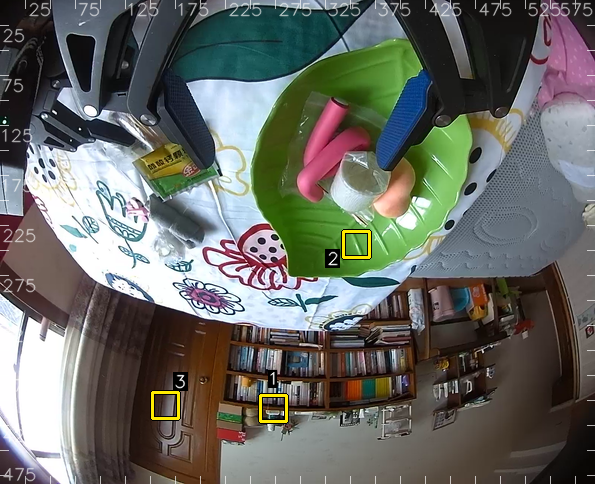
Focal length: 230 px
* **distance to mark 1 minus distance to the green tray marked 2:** 1.08 m
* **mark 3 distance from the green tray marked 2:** 2.22 m
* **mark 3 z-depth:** 1.33 m
